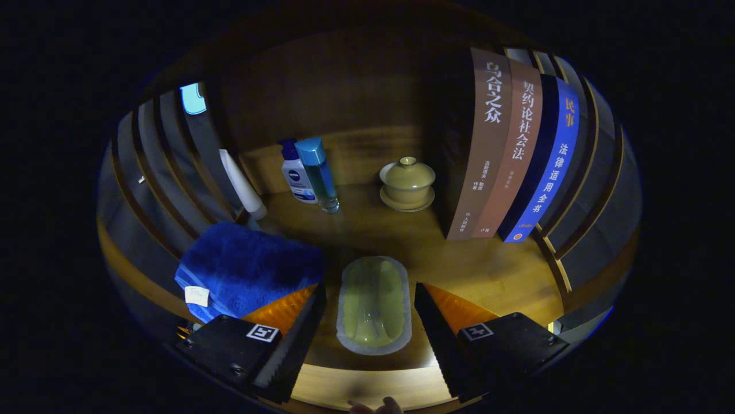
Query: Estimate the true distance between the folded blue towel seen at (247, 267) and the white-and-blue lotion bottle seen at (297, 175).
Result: ~7 in
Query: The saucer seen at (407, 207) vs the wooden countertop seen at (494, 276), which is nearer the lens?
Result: The wooden countertop
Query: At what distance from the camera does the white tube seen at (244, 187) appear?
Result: ~10 in
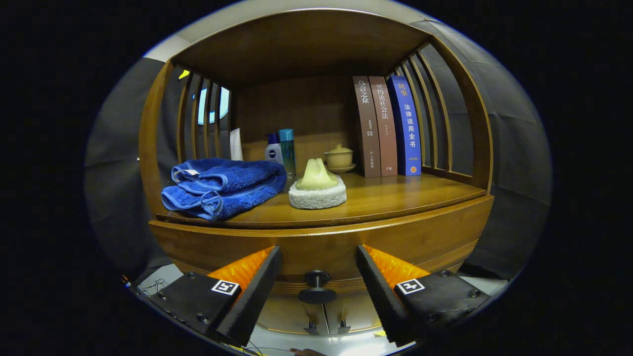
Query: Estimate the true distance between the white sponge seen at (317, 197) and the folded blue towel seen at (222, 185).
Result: ~4 in
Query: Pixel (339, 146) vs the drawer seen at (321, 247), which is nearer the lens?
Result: The drawer seen at (321, 247)
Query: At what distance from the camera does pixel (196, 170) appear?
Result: ~9 in
